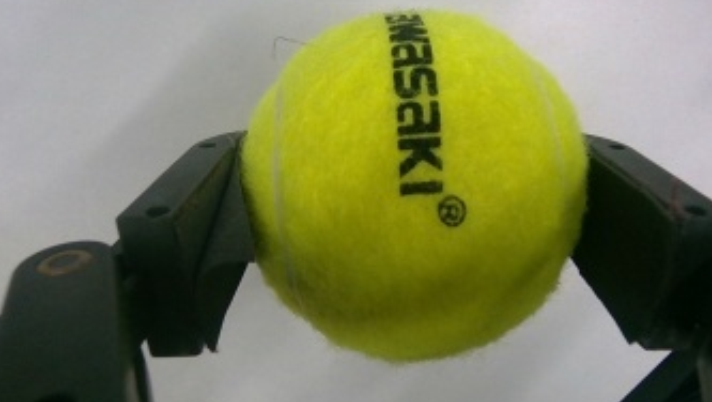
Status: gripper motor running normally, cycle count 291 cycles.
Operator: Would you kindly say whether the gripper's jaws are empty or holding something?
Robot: Holding something
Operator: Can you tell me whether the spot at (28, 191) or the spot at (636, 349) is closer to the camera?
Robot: The spot at (28, 191).
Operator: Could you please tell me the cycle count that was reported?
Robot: 291 cycles
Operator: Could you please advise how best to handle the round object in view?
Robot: Please hold it firmly from both sides so that it doesn't roll away.
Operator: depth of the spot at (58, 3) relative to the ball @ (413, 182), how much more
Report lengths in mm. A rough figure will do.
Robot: 77 mm.
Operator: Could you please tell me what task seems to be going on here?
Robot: The gripper appears to be grasping a tennis ball.
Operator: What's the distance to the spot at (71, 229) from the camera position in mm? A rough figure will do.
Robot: 157 mm.
